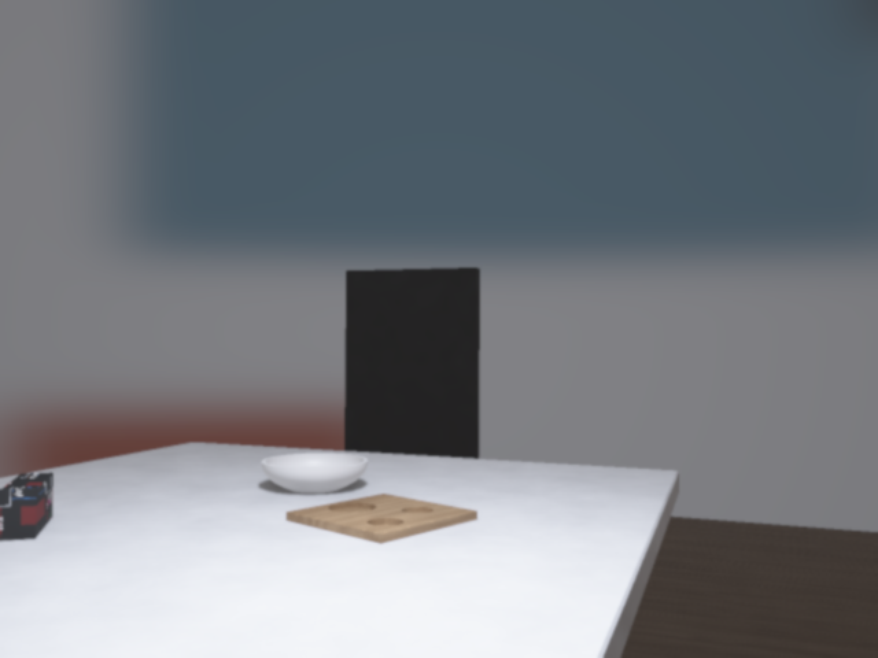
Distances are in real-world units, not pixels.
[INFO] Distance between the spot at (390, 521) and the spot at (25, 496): 292 mm
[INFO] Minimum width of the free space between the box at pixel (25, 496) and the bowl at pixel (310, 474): 203 mm
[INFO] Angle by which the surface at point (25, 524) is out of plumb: 0 deg
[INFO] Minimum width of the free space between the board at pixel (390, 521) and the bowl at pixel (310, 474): 49 mm
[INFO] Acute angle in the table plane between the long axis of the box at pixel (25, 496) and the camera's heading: 17 deg
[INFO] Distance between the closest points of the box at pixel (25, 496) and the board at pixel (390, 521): 198 mm
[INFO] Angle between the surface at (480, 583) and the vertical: 90 deg
